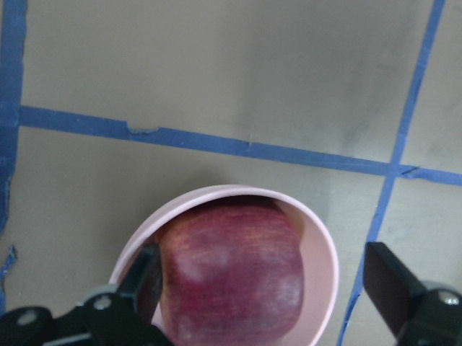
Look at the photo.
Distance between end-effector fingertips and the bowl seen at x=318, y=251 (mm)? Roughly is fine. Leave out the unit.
52
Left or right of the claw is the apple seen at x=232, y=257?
left
